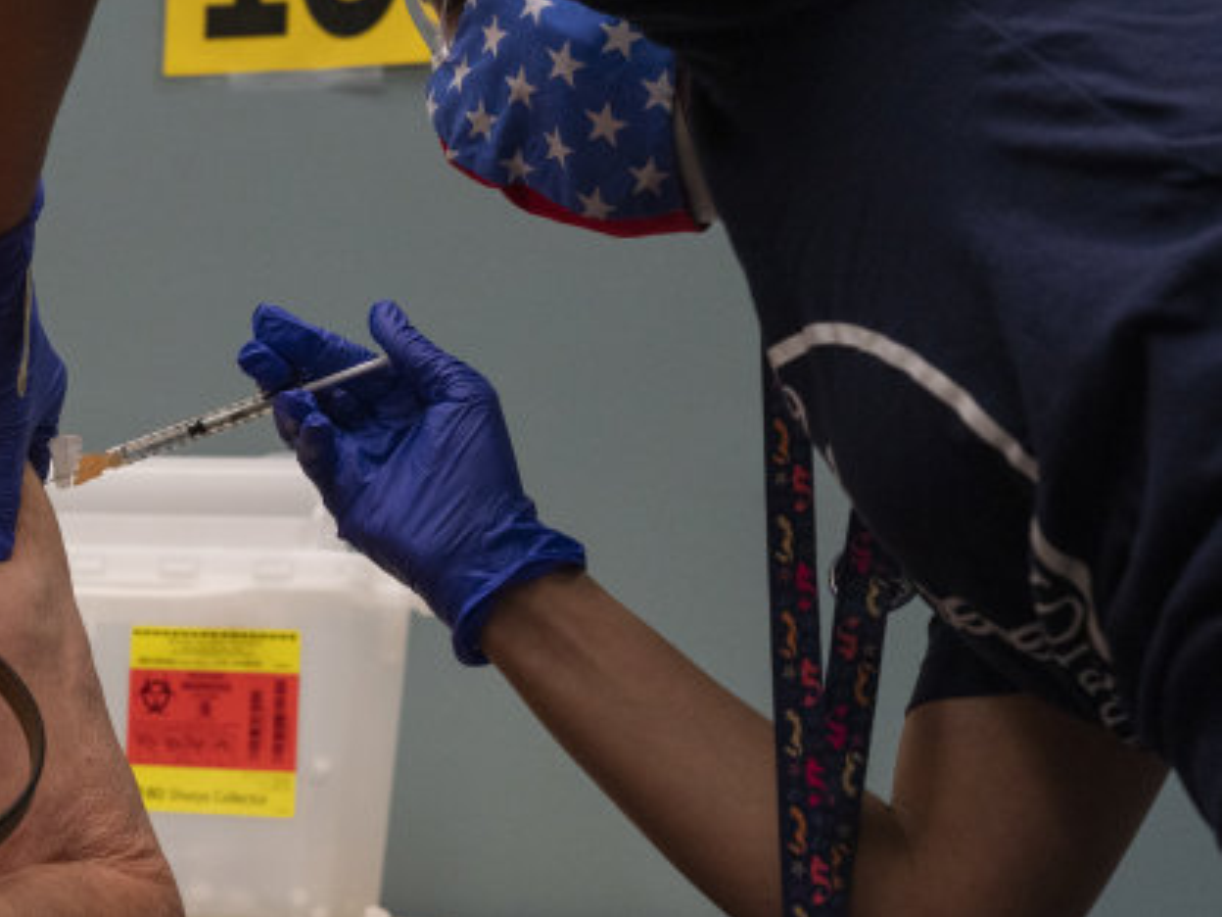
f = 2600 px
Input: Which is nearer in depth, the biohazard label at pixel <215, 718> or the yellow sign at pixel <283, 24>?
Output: the biohazard label
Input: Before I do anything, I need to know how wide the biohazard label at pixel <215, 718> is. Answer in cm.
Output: 11.1 cm
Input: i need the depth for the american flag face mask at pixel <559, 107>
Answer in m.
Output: 1.112 m
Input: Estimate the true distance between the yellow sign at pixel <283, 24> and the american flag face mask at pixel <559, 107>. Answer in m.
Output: 0.709 m
